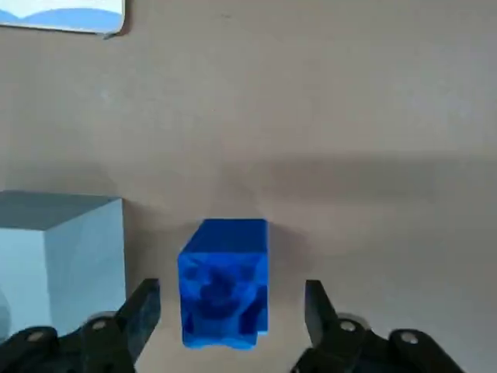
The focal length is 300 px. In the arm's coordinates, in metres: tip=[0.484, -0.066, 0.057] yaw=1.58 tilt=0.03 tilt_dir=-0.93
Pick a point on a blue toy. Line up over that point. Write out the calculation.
Blue toy: pixel (223, 281)
Spot straight below the gripper: (233, 288)
Error right in the image ≈ -0.004 m
Error up in the image ≈ 0.008 m
Image right, in the arm's axes = (cos(yaw), sin(yaw)) = (cos(1.58), sin(1.58)) = (-0.009, 1.000)
Image up, in the arm's axes = (-sin(yaw), cos(yaw)) = (-1.000, -0.009)
Move = error right × image right + error up × image up = -0.004 × (-0.009, 1.000) + 0.008 × (-1.000, -0.009) = (-0.008, -0.004) m
Goal = tip + move = (0.484, -0.066) + (-0.008, -0.004) = (0.476, -0.070) m
Length of the move = √((-0.008)² + (-0.004)²) = 0.009 m
Lined up to begin with (within 0.02 m)? 0.009 < 0.02, so yes
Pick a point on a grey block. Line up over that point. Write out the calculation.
Grey block: pixel (63, 249)
Spot straight below the gripper: (233, 288)
Error right in the image ≈ -0.087 m
Error up in the image ≈ 0.022 m
Image right, in the arm's axes = (cos(yaw), sin(yaw)) = (cos(1.58), sin(1.58)) = (-0.009, 1.000)
Image up, in the arm's axes = (-sin(yaw), cos(yaw)) = (-1.000, -0.009)
Move = error right × image right + error up × image up = -0.087 × (-0.009, 1.000) + 0.022 × (-1.000, -0.009) = (-0.021, -0.087) m
Goal = tip + move = (0.484, -0.066) + (-0.021, -0.087) = (0.463, -0.153) m
Length of the move = √((-0.021)² + (-0.087)²) = 0.089 m
Lined up to begin with (within 0.02 m)? 0.089 ≥ 0.02, so no
